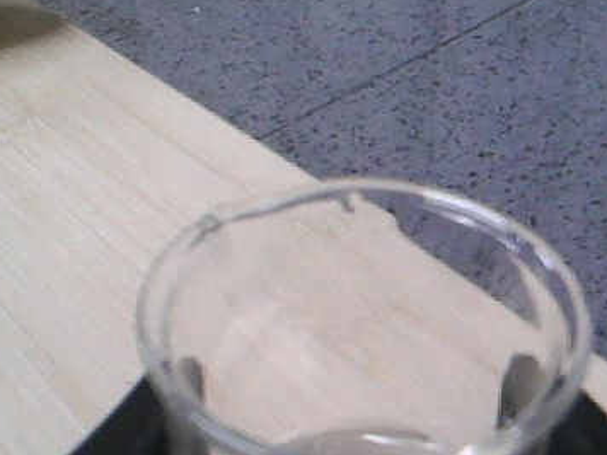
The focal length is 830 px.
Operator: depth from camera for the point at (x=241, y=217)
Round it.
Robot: About 10 centimeters.
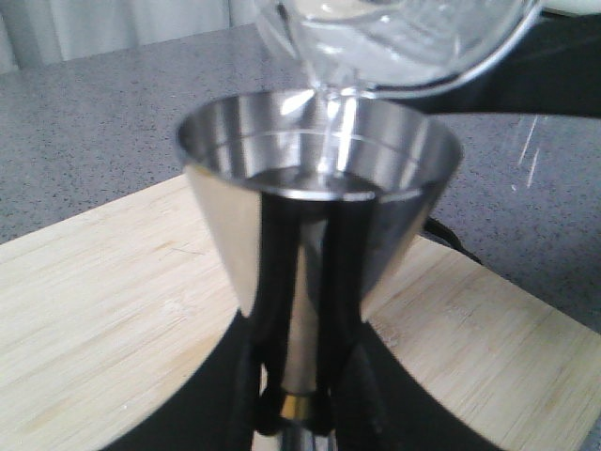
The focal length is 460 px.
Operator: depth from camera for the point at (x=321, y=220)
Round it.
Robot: About 6 centimeters.
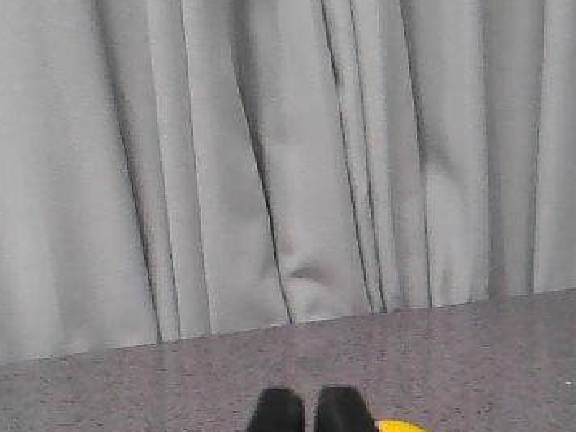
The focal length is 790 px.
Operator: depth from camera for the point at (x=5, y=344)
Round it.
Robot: About 73 centimeters.
